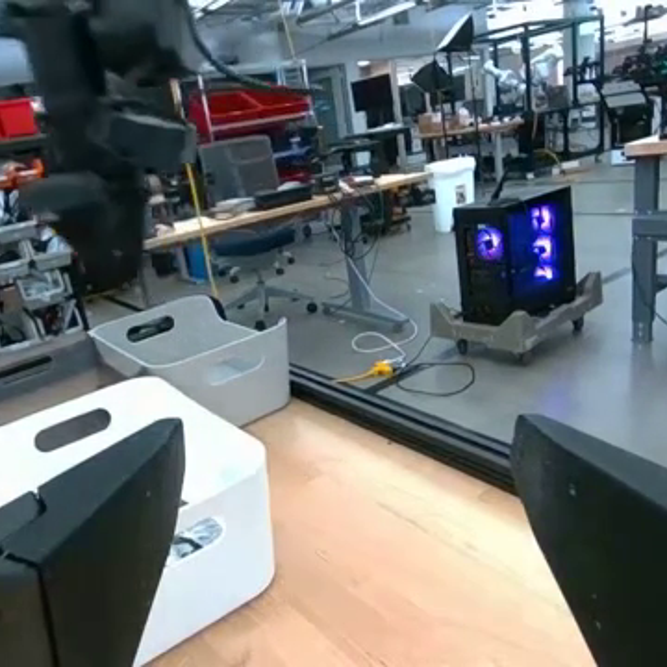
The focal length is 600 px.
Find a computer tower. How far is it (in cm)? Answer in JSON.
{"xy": [514, 232], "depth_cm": 246.2}
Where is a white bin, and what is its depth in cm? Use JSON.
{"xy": [221, 360], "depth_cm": 51.7}
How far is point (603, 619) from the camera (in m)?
0.08
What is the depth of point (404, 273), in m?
3.79
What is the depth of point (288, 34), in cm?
438.6
